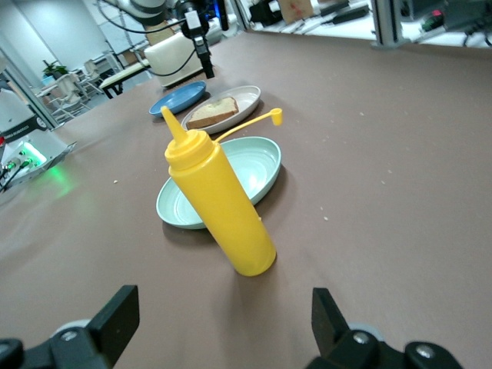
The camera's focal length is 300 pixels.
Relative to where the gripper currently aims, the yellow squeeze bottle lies 2.4cm to the left and 6.5cm up.
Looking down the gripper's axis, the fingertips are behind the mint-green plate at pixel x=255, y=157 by 31.7cm.
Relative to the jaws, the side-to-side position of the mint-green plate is 2.6cm to the right.
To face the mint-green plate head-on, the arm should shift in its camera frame up.
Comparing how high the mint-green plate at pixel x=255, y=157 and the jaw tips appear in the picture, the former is higher.
